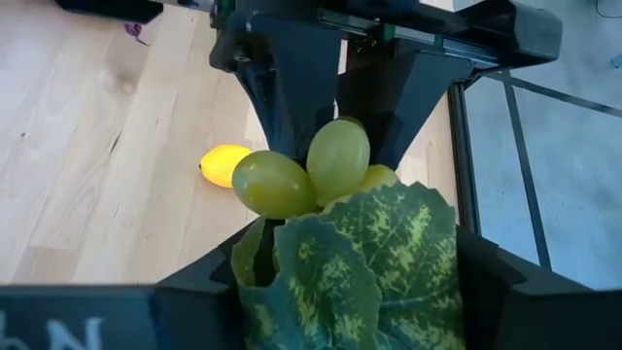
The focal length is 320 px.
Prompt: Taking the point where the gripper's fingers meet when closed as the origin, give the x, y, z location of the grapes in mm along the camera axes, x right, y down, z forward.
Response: (-3, -23, -18)

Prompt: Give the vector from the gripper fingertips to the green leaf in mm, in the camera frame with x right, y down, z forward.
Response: (0, -1, -40)

